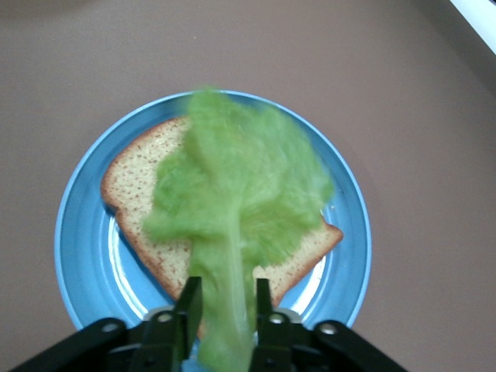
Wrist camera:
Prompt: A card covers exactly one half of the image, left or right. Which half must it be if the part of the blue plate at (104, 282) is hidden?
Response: left

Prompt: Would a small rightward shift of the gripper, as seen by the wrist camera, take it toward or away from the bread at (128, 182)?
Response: away from

